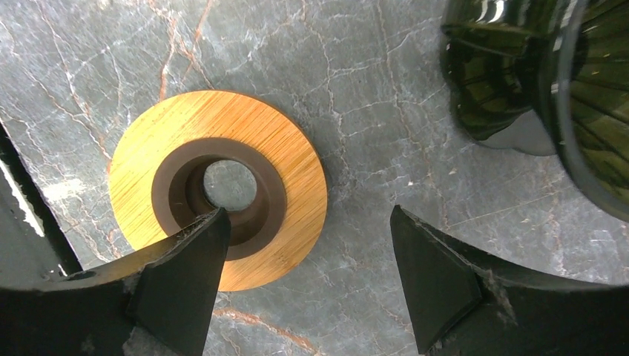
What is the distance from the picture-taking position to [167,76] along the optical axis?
153 millimetres

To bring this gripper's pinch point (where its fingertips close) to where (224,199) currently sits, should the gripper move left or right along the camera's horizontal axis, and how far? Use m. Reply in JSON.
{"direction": "left", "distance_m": 0.047}

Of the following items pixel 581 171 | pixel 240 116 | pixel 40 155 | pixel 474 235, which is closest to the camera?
pixel 581 171

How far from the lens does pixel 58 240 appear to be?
7.00 inches

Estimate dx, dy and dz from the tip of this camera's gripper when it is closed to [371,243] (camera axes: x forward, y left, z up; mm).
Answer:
(38, -36, -21)

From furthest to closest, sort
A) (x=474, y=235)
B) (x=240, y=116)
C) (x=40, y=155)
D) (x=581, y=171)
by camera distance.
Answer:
(x=474, y=235)
(x=40, y=155)
(x=240, y=116)
(x=581, y=171)

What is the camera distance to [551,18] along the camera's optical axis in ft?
0.260

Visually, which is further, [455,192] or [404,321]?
[404,321]

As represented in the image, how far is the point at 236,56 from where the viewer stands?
0.498 feet

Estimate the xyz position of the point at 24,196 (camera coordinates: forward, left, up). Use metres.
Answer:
(0.169, 0.153, -0.009)

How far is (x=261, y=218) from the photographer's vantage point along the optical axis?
15.5cm

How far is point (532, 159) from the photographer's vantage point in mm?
176

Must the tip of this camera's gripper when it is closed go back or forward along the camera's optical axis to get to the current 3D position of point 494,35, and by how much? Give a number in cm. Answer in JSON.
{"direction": "back", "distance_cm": 5.9}

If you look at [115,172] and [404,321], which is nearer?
[115,172]

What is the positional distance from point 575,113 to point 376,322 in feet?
0.518

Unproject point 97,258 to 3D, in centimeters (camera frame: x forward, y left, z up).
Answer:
(18.2, 12.3, -4.5)

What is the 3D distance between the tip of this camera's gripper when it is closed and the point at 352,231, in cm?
4.5

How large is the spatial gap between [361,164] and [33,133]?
6.55 inches

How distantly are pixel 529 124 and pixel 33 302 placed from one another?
199mm

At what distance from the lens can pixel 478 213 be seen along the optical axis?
0.606 feet

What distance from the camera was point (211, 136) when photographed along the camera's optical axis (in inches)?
5.48

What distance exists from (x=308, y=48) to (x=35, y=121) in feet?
0.457

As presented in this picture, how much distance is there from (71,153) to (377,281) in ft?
0.599

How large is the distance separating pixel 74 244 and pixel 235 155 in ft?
0.382

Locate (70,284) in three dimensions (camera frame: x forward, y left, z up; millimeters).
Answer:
(63, 48, -21)

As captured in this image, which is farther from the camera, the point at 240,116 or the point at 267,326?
the point at 267,326

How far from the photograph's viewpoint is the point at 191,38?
14.9cm
